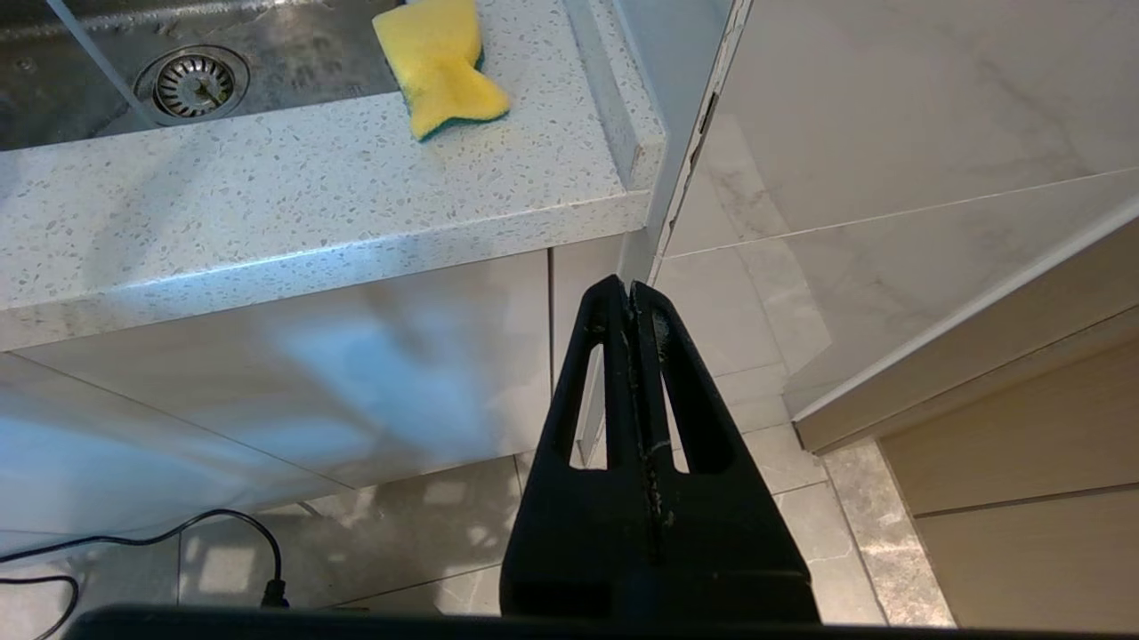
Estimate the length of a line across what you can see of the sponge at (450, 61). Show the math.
True size: about 5.5 cm
Opposite edges: (396, 80), (481, 51)
Size in pixels = sqrt((481 - 396)^2 + (80 - 51)^2) = 90 px
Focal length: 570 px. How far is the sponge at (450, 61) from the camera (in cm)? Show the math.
Depth = focal length * true size / size in pixels = 570 * 5.5 / 90 = 34.8 cm
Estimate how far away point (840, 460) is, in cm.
104.5
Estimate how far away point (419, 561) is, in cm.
97.8
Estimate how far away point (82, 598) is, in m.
0.940
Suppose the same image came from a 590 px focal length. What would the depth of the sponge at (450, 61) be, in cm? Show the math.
Depth = focal length * true size / size in pixels = 590 * 5.5 / 90 = 36.1 cm
